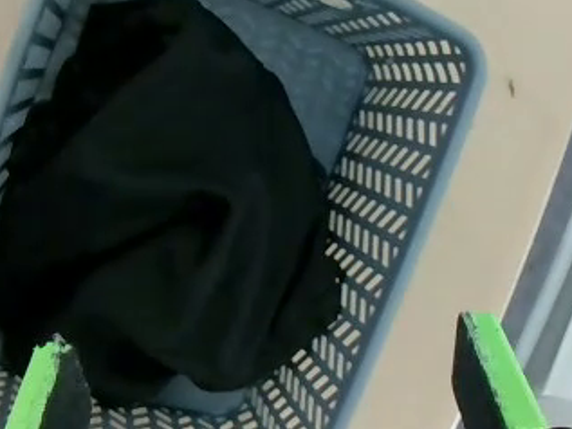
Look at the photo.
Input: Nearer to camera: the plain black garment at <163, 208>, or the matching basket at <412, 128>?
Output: The plain black garment.
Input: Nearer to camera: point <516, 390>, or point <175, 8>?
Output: Point <516, 390>.
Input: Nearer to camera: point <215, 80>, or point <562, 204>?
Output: Point <215, 80>.
